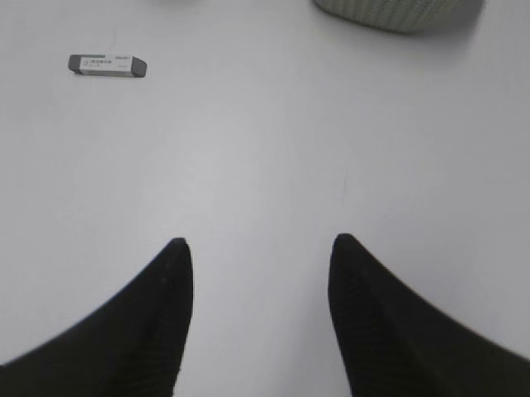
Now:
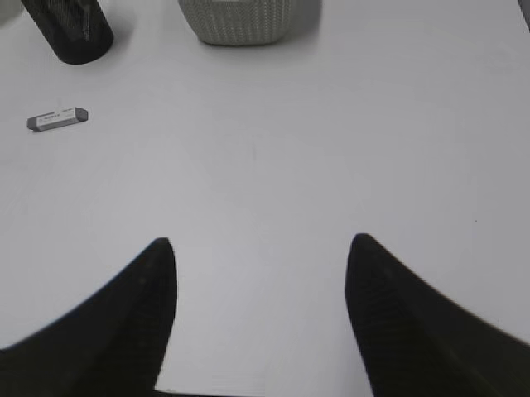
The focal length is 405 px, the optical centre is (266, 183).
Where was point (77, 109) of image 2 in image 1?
[135, 60]
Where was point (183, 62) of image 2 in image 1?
[283, 25]
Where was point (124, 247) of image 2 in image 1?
hidden
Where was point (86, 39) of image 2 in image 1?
out of view
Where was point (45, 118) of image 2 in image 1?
[91, 61]
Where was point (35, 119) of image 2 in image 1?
[79, 59]
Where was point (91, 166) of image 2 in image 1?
[138, 147]
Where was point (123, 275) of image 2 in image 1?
on the gripper
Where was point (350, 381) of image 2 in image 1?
out of view
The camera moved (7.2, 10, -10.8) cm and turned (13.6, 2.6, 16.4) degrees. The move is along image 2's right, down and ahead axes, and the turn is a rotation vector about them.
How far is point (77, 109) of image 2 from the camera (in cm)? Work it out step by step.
In image 1: (135, 60)
Lens distortion: small
With the camera's turn undone = (135, 60) rotated by (-13.6, -2.6, -16.4) degrees = (103, 201)
Shift in y = 201 - 109 = 92 px
Pixels from centre = 201 - 183 = 18 px
Depth = (focal length * move down - pixels from centre * move ahead) / shift = (405 * 10 - 18 * (-10.8)) / 92 = (4050 - (-194.4)) / 92 = 4244.4 / 92 = 46.1 cm
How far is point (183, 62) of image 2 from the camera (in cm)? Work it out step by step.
In image 1: (283, 25)
Lens distortion: small
With the camera's turn undone = (283, 25) rotated by (-13.6, -2.6, -16.4) degrees = (235, 131)
Shift in y = 131 - 62 = 69 px
Pixels from centre = 131 - 183 = -52 px
Depth = (focal length * move down - pixels from centre * move ahead) / shift = (405 * 10 - (-52) * (-10.8)) / 69 = (4050 - 561.6) / 69 = 3488.4 / 69 = 50.6 cm
